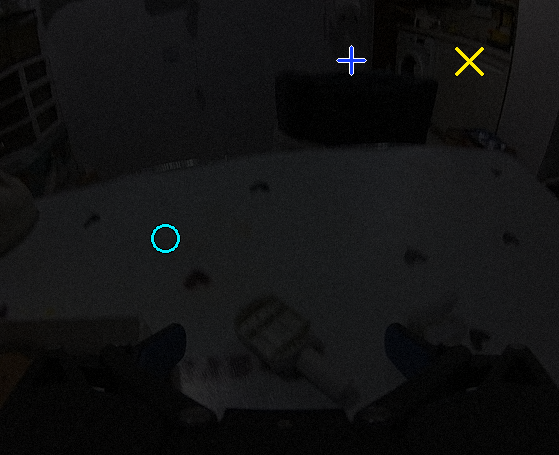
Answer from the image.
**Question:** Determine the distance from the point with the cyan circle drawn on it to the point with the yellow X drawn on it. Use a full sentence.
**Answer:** The distance of the point with the cyan circle drawn on it from the point with the yellow X drawn on it is about 2217 millimetres.

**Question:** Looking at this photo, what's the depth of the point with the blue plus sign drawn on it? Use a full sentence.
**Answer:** From the look of it, the point with the blue plus sign drawn on it is 933 millimetres from the camera.

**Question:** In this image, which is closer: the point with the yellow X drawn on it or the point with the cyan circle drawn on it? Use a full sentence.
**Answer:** Between the point with the yellow X drawn on it and the point with the cyan circle drawn on it, the one that comes first in depth is the point with the cyan circle drawn on it.

